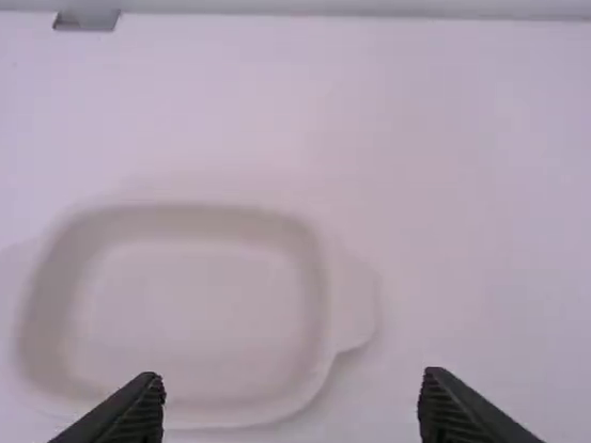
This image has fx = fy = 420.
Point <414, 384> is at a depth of 26cm.
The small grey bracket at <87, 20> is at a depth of 45cm.
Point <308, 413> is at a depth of 25cm.
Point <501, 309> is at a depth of 29cm.
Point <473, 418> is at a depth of 7cm.
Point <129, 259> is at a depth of 30cm.
